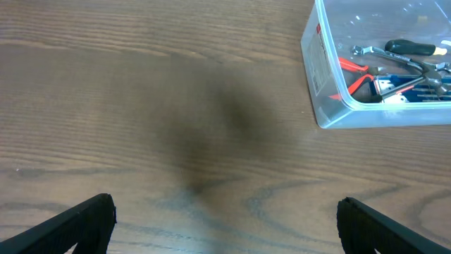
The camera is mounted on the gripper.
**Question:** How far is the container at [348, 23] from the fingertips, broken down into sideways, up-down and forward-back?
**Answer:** Right 21.4 cm, up 6.0 cm, forward 36.9 cm

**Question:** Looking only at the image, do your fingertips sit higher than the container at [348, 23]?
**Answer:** No

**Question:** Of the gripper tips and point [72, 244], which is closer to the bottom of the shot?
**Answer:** Point [72, 244]

